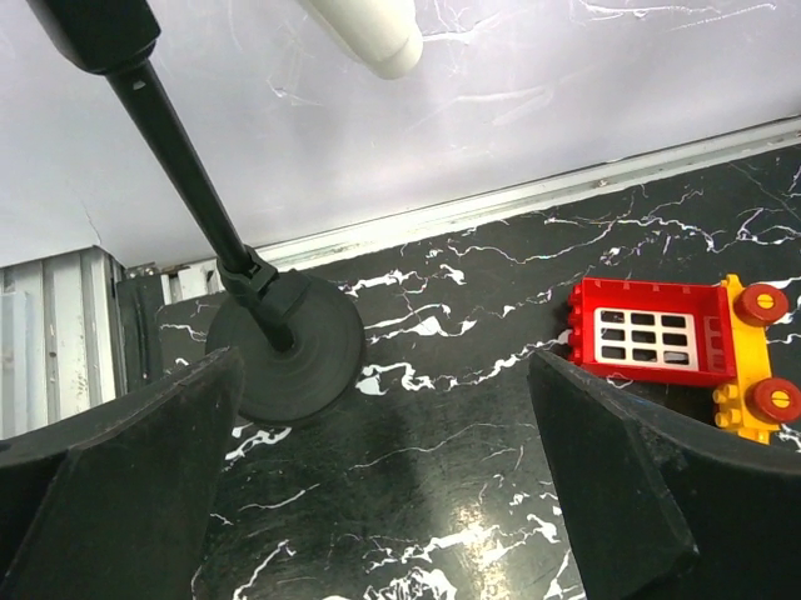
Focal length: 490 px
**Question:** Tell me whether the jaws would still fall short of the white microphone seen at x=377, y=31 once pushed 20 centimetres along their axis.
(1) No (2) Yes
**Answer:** 1

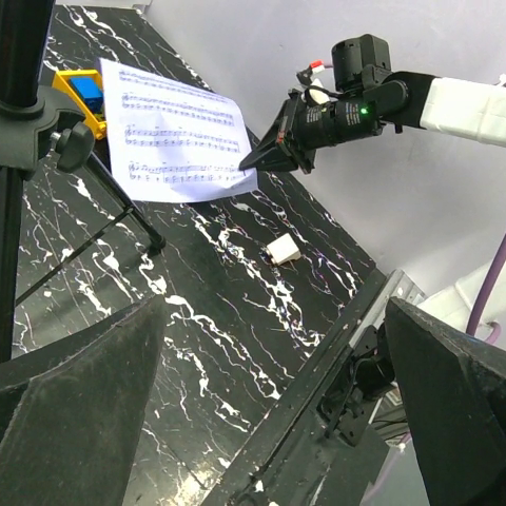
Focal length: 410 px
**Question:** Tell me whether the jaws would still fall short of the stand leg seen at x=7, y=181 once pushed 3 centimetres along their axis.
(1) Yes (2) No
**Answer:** 1

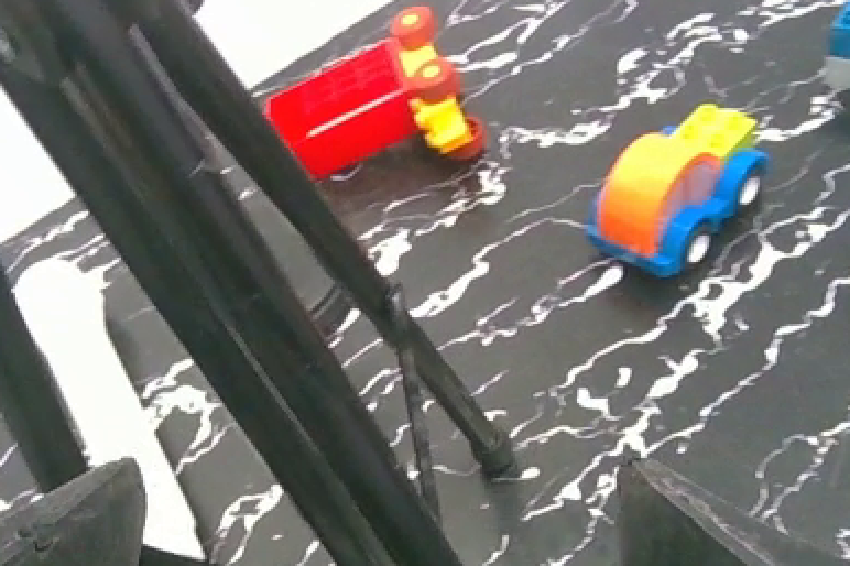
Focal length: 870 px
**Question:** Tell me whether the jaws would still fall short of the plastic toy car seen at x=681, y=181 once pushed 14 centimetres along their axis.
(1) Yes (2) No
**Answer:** 1

